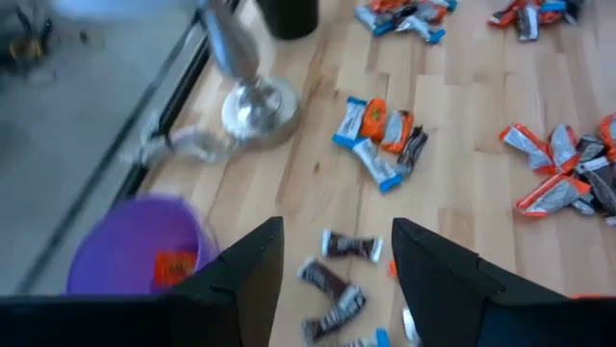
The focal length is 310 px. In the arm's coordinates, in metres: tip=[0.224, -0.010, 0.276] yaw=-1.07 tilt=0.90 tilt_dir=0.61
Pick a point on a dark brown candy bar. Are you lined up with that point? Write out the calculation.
Dark brown candy bar: at (339, 245)
Where the gripper would land if lowered vertically: (357, 324)
Offset right in the picture: about -0.016 m
Offset up in the picture: about 0.088 m
Picture right, in the arm's axes = (cos(yaw), sin(yaw)) = (cos(-1.07), sin(-1.07)) = (0.480, -0.877)
Picture up, in the arm's axes = (-sin(yaw), cos(yaw)) = (0.877, 0.480)
Move = offset right * picture right + offset up * picture up = -0.016 * (0.480, -0.877) + 0.088 * (0.877, 0.480) = (0.069, 0.056) m
New position = tip + move = (0.224, -0.010) + (0.069, 0.056) = (0.293, 0.046) m
Length of the move = sqrt(0.069^2 + 0.056^2) = 0.089 m
Lined up (within 0.02 m)? 0.089 >= 0.02, so no
